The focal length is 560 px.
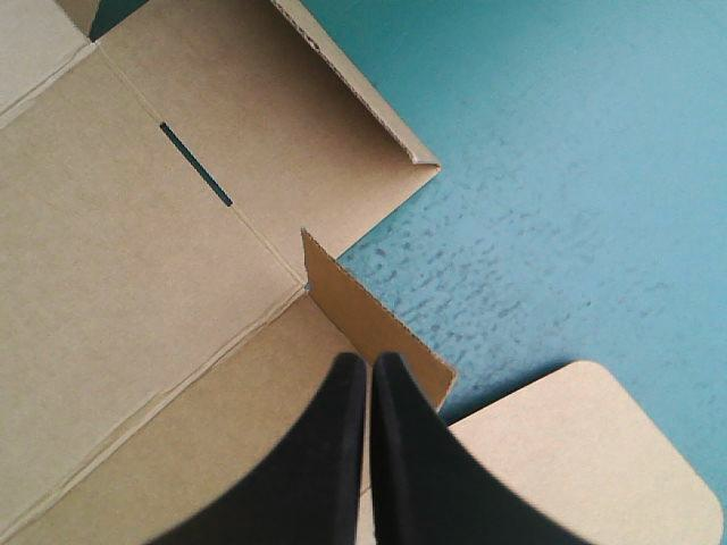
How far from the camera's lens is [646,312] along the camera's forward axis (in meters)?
0.321

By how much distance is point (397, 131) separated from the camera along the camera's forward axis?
29.2cm

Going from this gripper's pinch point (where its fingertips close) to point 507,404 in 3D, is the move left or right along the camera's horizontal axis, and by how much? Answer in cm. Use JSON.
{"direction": "right", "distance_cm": 7.6}

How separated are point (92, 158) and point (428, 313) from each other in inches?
7.94

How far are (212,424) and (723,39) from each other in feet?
1.253

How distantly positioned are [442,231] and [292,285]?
9.0cm

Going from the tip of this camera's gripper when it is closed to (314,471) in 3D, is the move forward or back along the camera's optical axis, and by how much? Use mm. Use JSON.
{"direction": "back", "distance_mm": 47}

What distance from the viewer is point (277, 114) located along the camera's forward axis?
0.321 metres

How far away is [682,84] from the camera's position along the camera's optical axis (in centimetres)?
34.7

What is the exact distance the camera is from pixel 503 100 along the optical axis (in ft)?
1.097

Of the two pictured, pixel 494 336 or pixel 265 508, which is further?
pixel 494 336

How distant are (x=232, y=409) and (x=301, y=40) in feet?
0.691

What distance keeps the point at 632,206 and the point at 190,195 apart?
0.830 feet

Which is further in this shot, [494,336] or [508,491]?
[494,336]

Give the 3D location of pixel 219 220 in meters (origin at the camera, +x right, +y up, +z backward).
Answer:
(-0.078, 0.014, -0.307)

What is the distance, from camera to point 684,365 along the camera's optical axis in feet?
1.042

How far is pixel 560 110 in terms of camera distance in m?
0.337

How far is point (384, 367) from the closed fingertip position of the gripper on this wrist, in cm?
1.6

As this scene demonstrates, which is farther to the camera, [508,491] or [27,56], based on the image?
[27,56]

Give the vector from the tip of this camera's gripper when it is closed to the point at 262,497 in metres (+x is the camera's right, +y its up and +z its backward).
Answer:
(-0.013, 0.002, 0.054)

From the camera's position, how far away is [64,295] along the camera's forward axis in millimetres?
294

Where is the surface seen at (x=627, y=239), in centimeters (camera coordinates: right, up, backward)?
(15.4, 0.4, -32.7)

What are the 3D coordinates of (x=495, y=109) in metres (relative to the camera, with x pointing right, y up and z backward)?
(0.079, 0.081, -0.333)

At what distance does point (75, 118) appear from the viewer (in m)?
0.309

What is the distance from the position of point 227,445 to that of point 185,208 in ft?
0.417
